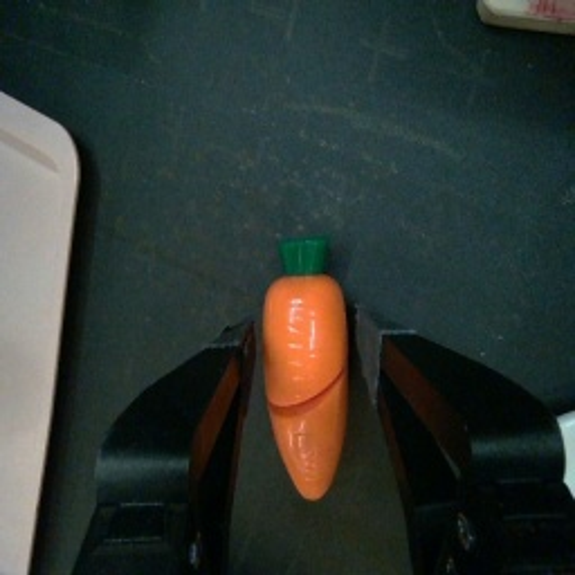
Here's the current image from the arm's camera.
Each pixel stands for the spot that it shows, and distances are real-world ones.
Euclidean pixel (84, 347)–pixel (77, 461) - 5 centimetres.
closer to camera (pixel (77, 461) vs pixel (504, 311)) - Pixel (504, 311).
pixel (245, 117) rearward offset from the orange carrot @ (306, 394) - 3 centimetres.
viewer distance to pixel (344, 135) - 15 centimetres.
